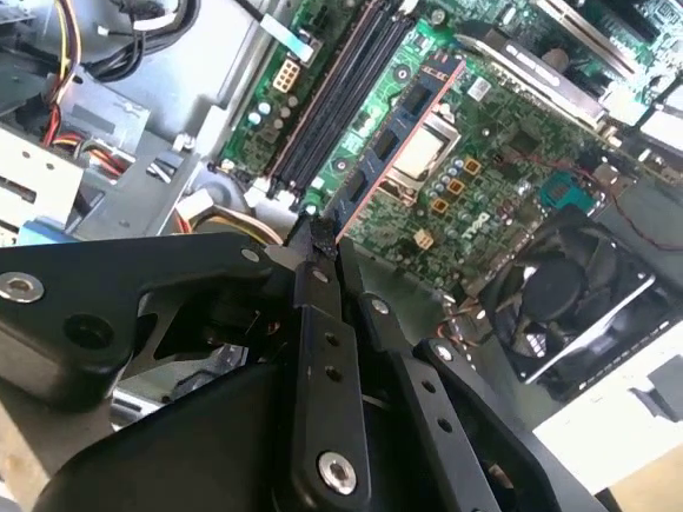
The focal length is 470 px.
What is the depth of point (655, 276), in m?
0.251
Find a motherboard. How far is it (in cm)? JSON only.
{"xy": [516, 145], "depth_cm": 34.0}
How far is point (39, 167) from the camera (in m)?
0.198
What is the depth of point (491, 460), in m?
0.094
